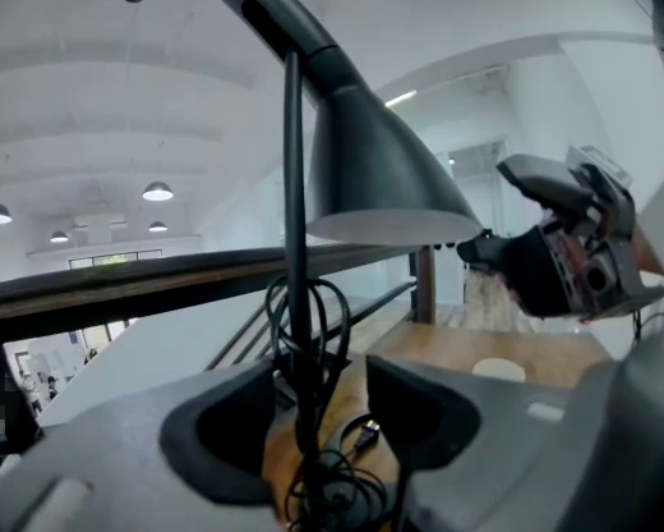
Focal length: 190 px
Which has the lower depth value, the thin stem located at column 298, row 260 or the spot at pixel column 448, row 105?
the thin stem located at column 298, row 260
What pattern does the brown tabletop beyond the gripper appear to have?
Wood grain
Tell me how far into the scene the spot at pixel column 462, row 367 sits, measured from the camera. (Unit: meters)
0.36 m
Please report the distance between the lens and the spot at pixel column 353, row 279. (Unit: meters)
4.21 m
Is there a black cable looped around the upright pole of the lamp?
Yes, a black cable is looped around the pole.
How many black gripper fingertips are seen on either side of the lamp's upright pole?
Two
